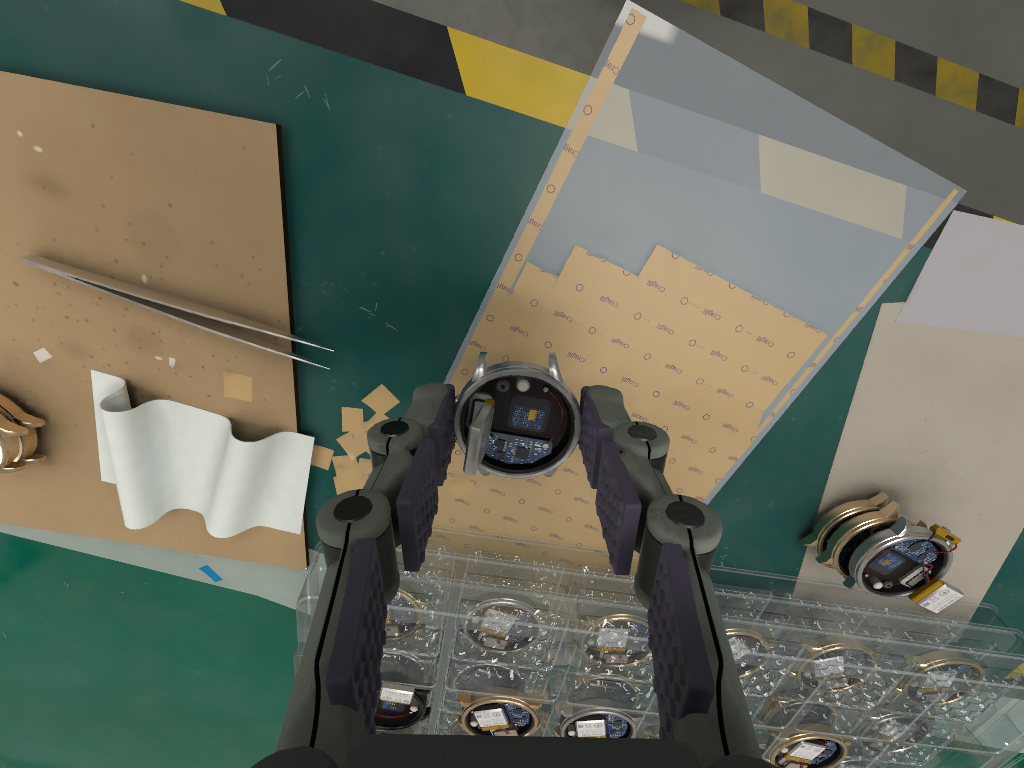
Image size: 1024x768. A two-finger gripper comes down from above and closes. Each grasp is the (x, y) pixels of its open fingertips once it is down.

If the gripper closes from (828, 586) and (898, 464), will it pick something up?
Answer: Yes

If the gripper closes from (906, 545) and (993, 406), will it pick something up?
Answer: No

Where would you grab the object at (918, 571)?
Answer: [[793, 566], [950, 507]]

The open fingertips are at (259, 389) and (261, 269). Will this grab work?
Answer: Yes

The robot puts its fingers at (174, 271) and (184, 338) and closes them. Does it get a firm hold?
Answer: Yes

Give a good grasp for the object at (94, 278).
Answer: [[184, 337], [188, 274]]

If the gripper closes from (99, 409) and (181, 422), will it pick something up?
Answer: Yes

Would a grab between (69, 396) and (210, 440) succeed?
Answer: Yes

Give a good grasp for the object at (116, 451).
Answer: [[92, 455], [210, 470]]

